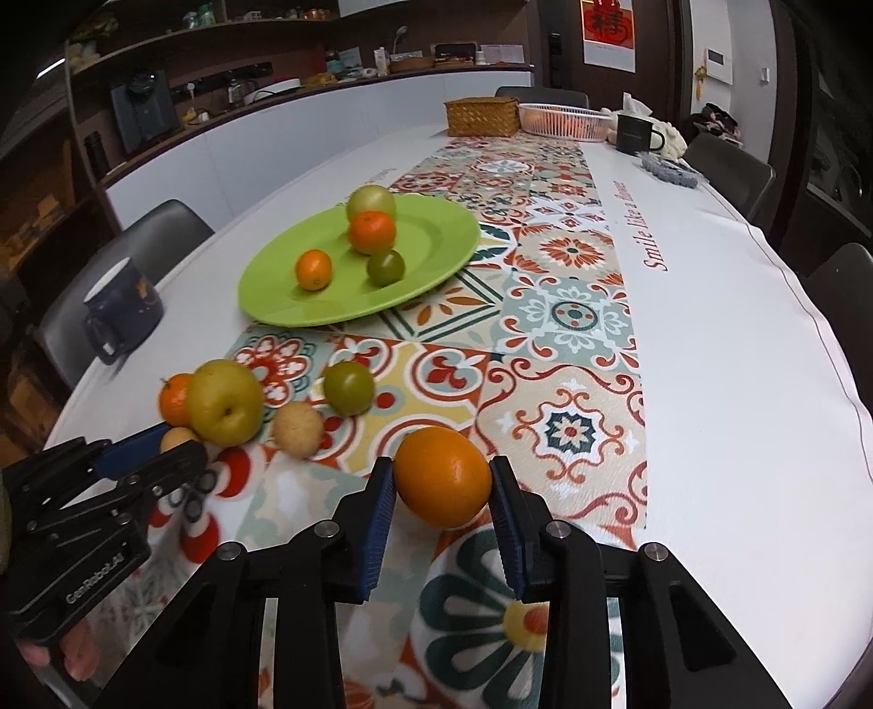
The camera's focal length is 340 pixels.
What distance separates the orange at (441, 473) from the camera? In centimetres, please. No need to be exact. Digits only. 10
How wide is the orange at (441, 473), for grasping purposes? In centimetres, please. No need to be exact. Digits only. 3
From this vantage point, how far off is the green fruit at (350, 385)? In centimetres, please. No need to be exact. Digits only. 17
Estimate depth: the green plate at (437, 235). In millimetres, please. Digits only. 282
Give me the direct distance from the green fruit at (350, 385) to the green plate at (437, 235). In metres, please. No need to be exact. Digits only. 0.18
